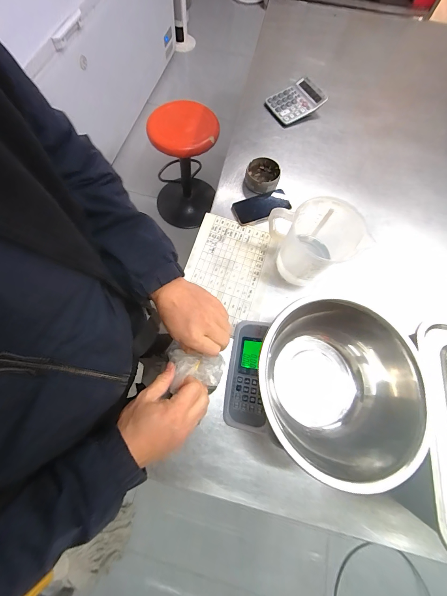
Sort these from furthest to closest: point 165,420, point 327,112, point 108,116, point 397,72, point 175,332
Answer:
point 108,116, point 397,72, point 327,112, point 175,332, point 165,420

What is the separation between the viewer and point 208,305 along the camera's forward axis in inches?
16.87

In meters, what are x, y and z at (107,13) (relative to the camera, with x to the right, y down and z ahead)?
(-0.694, -1.702, 1.379)

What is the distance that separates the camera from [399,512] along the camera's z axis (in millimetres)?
632

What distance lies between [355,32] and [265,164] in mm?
808

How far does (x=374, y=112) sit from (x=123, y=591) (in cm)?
224.8

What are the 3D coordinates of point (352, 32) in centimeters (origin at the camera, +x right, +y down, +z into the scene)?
(51.8, -107.6, 99.1)

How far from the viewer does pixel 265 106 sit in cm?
90.5

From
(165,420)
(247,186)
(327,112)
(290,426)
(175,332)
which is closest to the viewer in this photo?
(165,420)

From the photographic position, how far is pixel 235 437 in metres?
0.635

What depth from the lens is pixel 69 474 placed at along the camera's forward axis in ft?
1.090

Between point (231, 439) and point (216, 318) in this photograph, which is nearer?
point (216, 318)

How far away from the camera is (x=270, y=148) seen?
2.799 feet

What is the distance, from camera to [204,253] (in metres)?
0.750

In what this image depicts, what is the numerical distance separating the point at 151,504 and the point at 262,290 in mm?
1584

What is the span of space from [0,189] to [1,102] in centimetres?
7.0

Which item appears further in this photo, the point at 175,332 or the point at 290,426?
the point at 290,426

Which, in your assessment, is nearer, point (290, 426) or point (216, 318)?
point (216, 318)

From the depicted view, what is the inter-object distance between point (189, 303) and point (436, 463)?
46.9 cm

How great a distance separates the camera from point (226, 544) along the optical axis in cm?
170.2

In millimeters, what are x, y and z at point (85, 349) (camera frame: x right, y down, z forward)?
(-148, 50, 302)

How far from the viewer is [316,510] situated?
0.620m

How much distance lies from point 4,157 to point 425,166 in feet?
3.606
